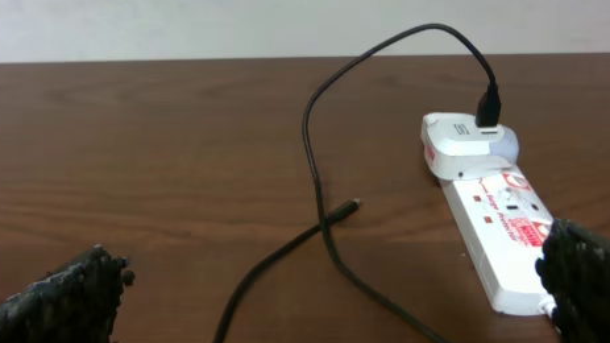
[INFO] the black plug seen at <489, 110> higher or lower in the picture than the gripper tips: Higher.
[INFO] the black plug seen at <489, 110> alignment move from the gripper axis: Right 14 centimeters and down 6 centimeters.
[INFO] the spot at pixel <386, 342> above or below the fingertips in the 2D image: Below.
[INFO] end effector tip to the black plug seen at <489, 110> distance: 28 centimeters.
